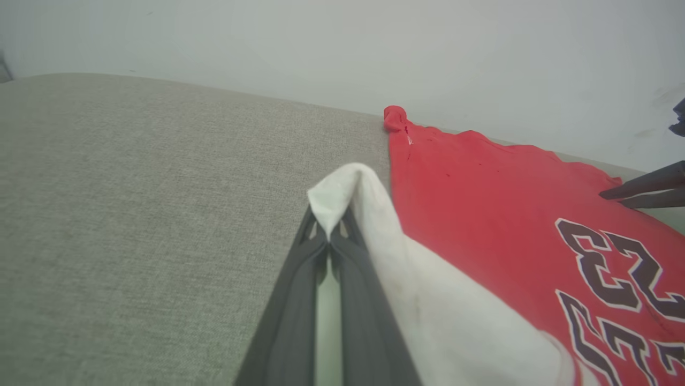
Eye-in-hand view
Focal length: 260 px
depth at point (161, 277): 13.2 centimetres
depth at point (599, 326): 15.4 centimetres
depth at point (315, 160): 23.4 centimetres
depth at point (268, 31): 45.4 centimetres
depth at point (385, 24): 44.6 centimetres
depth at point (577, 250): 20.1 centimetres
